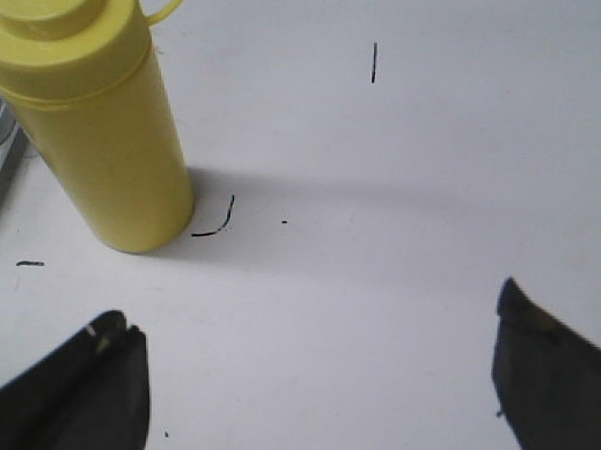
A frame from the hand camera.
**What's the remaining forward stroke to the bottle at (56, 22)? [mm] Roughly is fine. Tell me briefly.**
The bottle at (56, 22): 104 mm.

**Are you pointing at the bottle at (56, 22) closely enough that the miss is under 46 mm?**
no

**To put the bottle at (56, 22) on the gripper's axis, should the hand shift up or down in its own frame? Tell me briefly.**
It's up.

